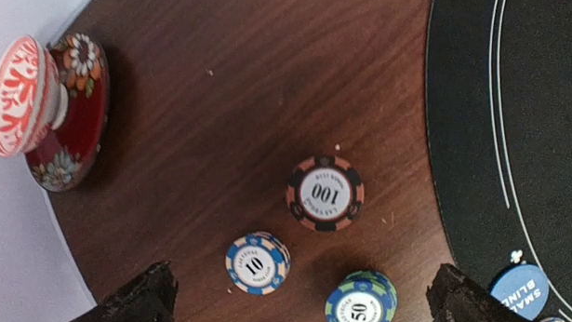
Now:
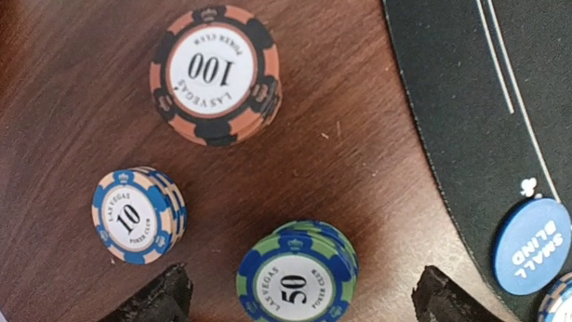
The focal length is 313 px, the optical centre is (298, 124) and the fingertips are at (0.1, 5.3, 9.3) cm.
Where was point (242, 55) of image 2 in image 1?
[344, 188]
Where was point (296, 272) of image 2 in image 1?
[361, 302]
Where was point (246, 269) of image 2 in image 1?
[333, 299]
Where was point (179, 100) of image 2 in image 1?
[306, 209]
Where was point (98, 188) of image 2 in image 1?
[232, 246]
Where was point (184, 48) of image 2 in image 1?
[309, 180]
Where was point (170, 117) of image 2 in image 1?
[301, 218]
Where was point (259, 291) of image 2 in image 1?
[339, 312]
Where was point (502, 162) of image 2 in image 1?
[498, 240]
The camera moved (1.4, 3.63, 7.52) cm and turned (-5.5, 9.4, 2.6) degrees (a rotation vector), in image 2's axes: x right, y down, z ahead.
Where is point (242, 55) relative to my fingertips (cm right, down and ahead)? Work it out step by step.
Match in image 1: (344, 188)
Lens distortion: small
With the camera's turn undone = (344, 188) rotated by (5.5, -9.4, -2.6) degrees = (294, 156)
Parallax in y = 156 - 55 = 101 px
Pixels from centre = 156 - 124 = 32 px
Depth = (focal length · move down - pixels from centre · move ahead) / parallax = (313 · 3.63 - 32 · 7.52) / 101 = (1136.19 - 240.64) / 101 = 895.55 / 101 = 8.9 cm
Right of the camera = (x - centre x) · depth / focal length = (242 - 298) · 8.9 / 313 = -1.6 cm
Down from the camera = (y - centre y) · depth / focal length = (55 - 124) · 8.9 / 313 = -2.0 cm
From the fingertips = (right, down, depth) - fingertips = (-1.6, -2.0, 8.9) - (0.1, 5.3, 9.3) = (-1.7, -7.3, -0.4) cm
Is that point where the fingertips would close? no
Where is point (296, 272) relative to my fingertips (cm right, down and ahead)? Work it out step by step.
Match in image 1: (361, 302)
Lens distortion: too large to triangulate
Depth ≈ 9.5 cm
Right of the camera ≈ -0.1 cm
Down from the camera ≈ 4.8 cm
From the fingertips = (right, down, depth) - fingertips = (-0.1, 4.8, 9.5) - (0.1, 5.3, 9.3) = (-0.2, -0.5, 0.2) cm
Is that point where the fingertips would close? yes
